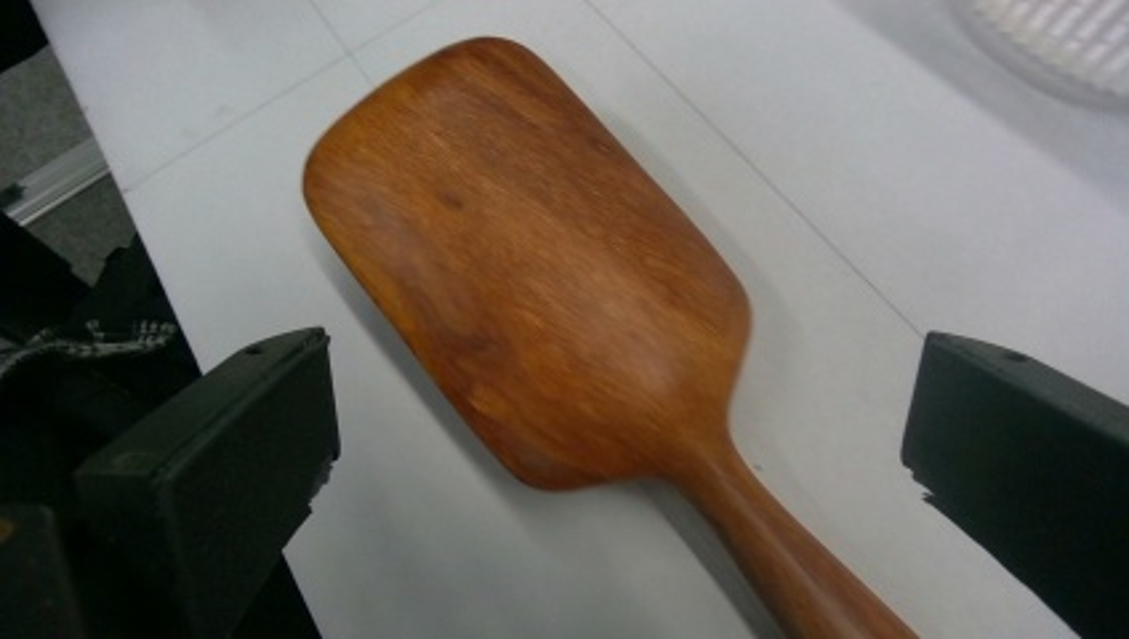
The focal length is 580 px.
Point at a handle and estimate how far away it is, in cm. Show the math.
Pixel: (816, 597)
Opposite edges: (756, 589), (812, 535)
Size in the image = sqrt((812 - 756)**2 + (589 - 535)**2) = 78 px
Real size ~ 2.0 cm
Depth = focal length * real size / size in the image = 580 * 2.0 / 78 = 14.9 cm
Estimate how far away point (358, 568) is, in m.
0.176
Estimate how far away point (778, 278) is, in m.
0.191
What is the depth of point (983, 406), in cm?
7.8
